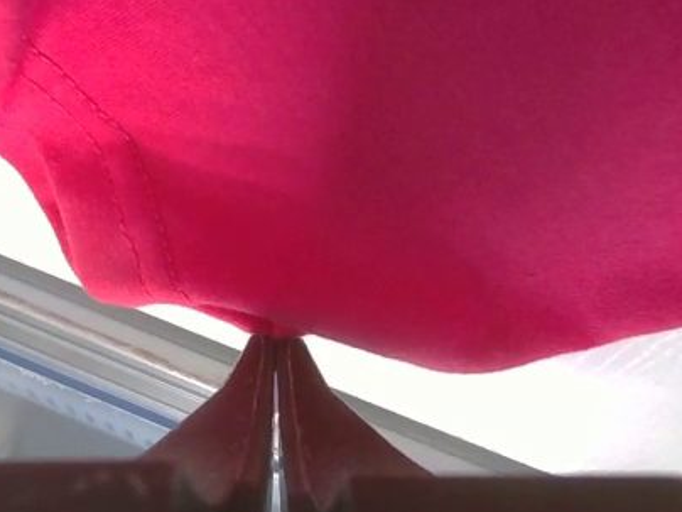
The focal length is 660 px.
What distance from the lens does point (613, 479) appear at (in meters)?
0.034

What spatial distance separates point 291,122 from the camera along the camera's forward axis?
0.319ft

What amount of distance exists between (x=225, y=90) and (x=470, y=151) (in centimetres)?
3.6

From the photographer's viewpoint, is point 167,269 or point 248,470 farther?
point 167,269

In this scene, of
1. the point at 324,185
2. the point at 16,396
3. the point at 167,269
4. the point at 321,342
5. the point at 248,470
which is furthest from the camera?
the point at 16,396

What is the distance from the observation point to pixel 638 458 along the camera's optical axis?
0.535 feet

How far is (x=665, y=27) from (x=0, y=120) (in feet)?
0.334

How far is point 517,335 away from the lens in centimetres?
12.2

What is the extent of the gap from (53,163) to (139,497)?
10.1 centimetres

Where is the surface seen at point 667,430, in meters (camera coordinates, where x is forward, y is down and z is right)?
(0.147, 0.038, 0.070)

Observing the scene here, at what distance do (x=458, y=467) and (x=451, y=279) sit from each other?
0.106 meters

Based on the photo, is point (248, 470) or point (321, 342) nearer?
point (248, 470)

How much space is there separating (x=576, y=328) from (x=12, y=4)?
0.100m

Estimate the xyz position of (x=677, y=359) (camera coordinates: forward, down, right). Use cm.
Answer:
(12.6, 1.9, 6.1)

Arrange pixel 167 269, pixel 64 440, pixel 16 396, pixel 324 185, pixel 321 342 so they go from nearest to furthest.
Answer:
pixel 324 185 < pixel 167 269 < pixel 321 342 < pixel 16 396 < pixel 64 440

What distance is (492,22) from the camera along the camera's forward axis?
0.248 ft

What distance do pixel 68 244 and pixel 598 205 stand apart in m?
0.102

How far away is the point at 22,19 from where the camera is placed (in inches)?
3.36

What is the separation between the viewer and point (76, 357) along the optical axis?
0.245m

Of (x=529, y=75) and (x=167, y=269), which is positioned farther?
(x=167, y=269)

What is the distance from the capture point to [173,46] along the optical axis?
0.092m

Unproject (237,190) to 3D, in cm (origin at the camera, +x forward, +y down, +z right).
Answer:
(11.4, -1.1, -1.8)

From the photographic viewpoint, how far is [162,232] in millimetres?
127
